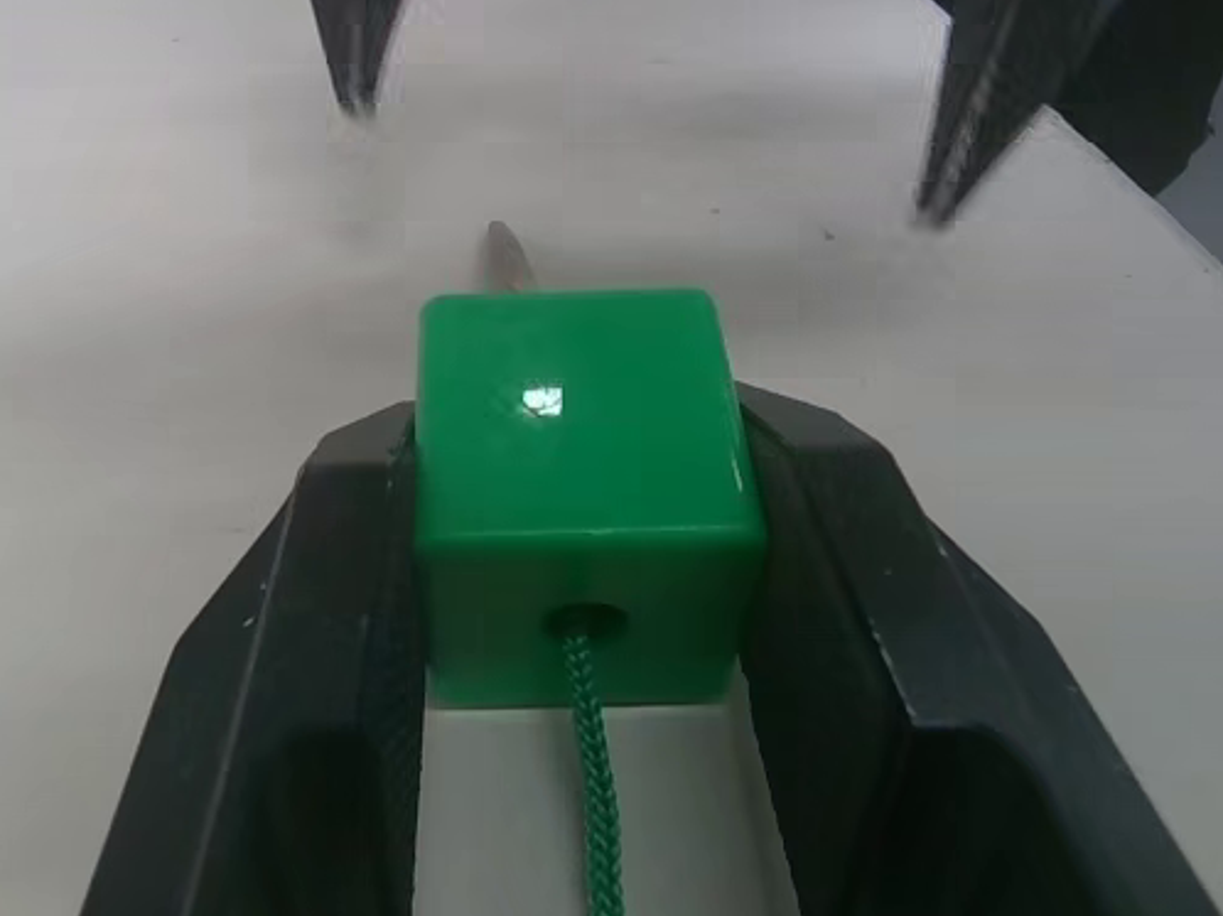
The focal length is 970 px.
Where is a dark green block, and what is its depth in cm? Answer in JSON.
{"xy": [588, 453], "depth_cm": 7.9}
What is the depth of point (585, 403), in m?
0.082
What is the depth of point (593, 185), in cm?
14.5
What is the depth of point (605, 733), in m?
0.087
